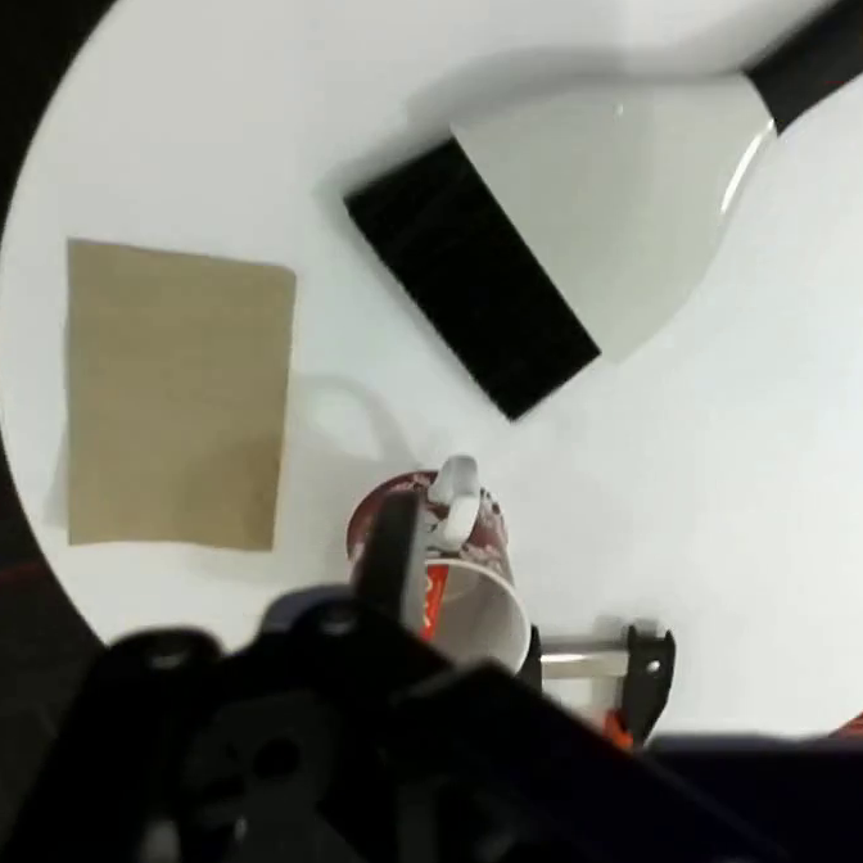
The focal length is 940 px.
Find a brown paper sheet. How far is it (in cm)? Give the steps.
Location: (177, 319)
Edges: (69, 392), (286, 398)
Size in pixels = sqrt((286 - 69)**2 + (398 - 392)**2) = 217 px
Physical size ~ 10.7 cm
Distance from the camera = focal length * physical size / size in pixels = 940 * 10.7 / 217 = 46.4 cm
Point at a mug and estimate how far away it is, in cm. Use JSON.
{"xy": [474, 617], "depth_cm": 52.1}
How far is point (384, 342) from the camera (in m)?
0.484
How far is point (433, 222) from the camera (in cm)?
44.5
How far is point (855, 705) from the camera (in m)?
0.630
